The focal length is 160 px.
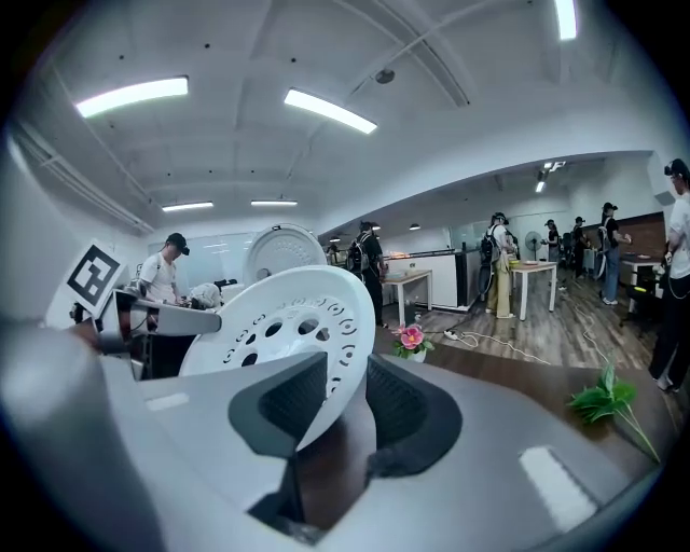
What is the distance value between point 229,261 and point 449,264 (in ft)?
19.059

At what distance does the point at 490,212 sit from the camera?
4.202 metres

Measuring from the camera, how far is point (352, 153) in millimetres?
3352

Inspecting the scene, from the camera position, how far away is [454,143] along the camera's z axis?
1.874 metres

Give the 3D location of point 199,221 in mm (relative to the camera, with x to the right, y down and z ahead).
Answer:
(-4613, -1620, 3894)

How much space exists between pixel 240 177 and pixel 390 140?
12.651 ft

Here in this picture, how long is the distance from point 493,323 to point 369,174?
3.706 metres

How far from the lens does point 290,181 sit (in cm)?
431.3

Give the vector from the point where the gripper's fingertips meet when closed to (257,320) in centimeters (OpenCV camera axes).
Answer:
(-12.1, 1.3, 10.0)

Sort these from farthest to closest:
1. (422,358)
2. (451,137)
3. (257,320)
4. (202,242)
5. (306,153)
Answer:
(202,242) > (306,153) > (451,137) > (422,358) > (257,320)

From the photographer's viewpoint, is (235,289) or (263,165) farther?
(263,165)

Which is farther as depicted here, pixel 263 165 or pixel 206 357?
pixel 263 165

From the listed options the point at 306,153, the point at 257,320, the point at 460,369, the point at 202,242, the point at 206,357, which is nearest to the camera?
the point at 206,357

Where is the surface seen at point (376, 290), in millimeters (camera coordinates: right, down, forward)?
(369, 221, 2099)

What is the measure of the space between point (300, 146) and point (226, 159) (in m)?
1.751

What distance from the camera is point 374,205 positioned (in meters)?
3.470

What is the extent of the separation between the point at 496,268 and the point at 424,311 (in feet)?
4.456

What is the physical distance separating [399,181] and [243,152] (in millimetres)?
3426

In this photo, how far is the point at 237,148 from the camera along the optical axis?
255.0cm

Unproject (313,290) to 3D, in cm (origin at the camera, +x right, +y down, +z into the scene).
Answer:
(-4.7, 2.2, 21.3)

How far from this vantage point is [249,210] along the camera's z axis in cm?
467.3

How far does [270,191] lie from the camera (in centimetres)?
460.8

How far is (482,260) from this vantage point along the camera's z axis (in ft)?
6.641

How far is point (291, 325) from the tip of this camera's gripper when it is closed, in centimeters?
10.9

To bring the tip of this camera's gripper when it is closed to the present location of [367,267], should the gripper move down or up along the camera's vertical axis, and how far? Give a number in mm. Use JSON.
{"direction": "up", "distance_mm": 125}

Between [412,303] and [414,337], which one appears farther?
[412,303]

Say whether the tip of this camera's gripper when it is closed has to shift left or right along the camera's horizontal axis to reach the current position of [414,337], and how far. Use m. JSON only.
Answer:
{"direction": "right", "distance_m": 0.193}
